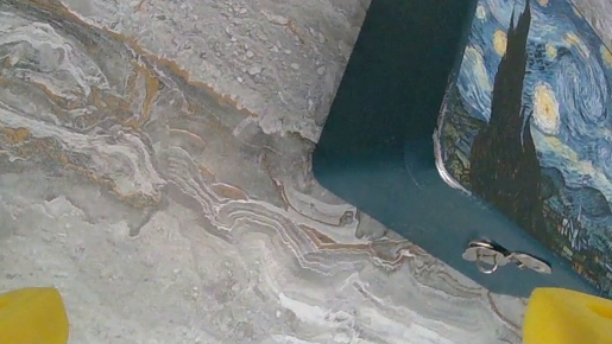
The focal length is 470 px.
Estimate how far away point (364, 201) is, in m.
0.217
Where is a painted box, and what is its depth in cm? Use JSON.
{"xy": [489, 129], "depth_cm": 17.7}
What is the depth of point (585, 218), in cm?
21.0
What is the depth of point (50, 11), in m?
0.163
